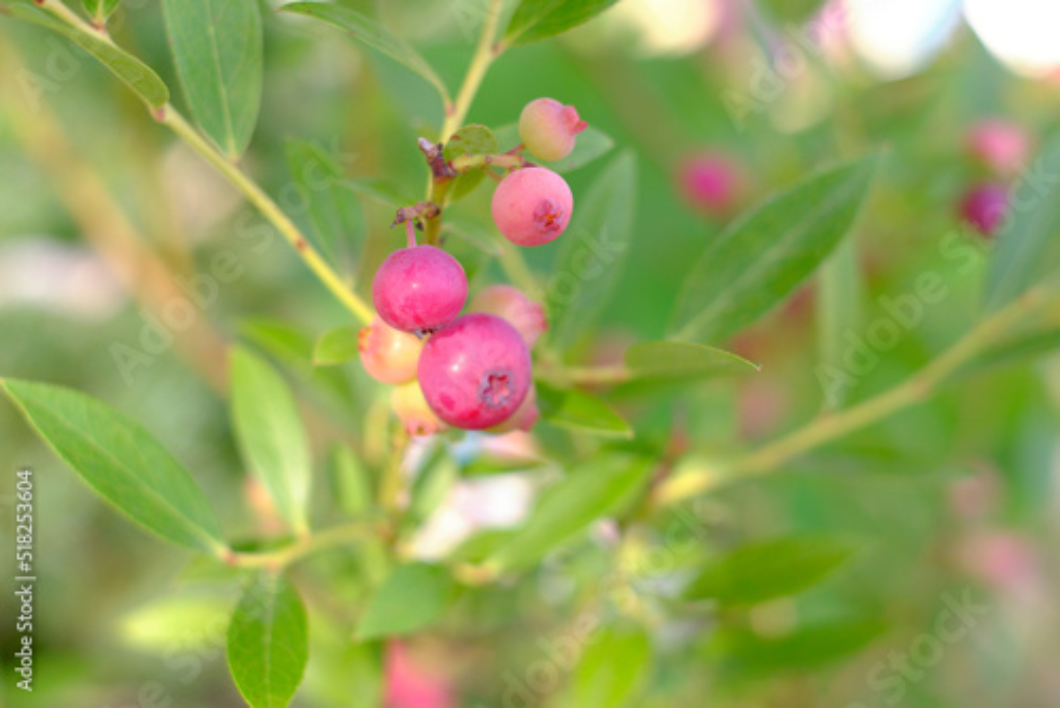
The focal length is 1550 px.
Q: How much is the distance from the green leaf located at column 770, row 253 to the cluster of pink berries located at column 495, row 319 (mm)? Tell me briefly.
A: I'd say 48 mm.
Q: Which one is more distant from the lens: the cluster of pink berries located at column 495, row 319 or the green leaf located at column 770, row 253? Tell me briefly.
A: It's the green leaf.
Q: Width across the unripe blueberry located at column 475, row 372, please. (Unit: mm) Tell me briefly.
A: Just about 12 mm.
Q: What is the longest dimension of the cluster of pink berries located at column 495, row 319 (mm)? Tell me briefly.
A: That's around 37 mm.
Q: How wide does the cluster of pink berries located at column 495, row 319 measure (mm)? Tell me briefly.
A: The cluster of pink berries located at column 495, row 319: about 17 mm.
